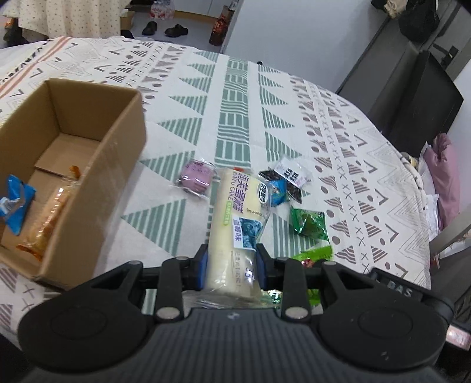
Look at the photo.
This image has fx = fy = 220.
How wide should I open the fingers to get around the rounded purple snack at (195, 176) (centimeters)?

3.9cm

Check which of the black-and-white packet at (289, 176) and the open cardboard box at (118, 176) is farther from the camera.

the black-and-white packet

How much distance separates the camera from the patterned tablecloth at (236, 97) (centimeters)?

42.7cm

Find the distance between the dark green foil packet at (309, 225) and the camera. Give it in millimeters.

269mm

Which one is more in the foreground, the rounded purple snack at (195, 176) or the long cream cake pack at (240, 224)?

the long cream cake pack

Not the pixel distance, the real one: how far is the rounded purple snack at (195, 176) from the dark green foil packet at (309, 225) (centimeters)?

15.6cm

